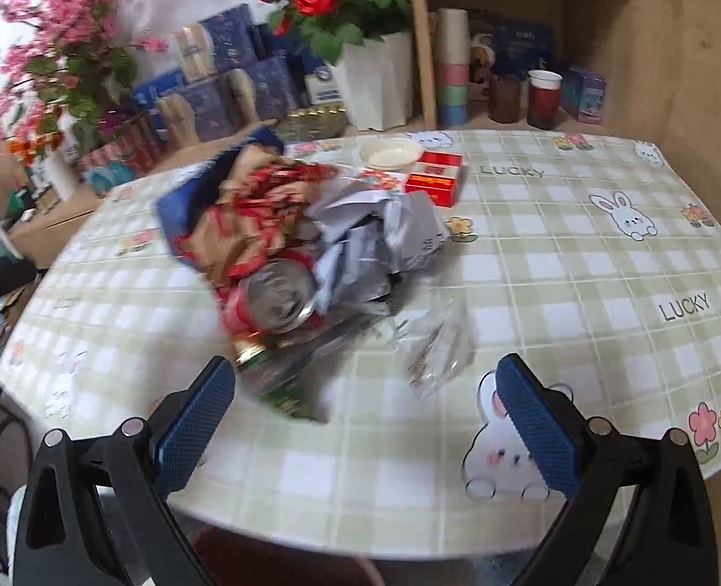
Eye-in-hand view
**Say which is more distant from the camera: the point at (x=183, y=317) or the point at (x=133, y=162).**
The point at (x=133, y=162)

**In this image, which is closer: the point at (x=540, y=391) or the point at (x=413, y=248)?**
The point at (x=540, y=391)

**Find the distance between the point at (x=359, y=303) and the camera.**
24.5 centimetres

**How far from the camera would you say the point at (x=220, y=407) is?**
9.8 centimetres

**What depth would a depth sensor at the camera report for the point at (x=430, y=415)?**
21.1 centimetres

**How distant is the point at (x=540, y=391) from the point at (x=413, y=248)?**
15.7 centimetres

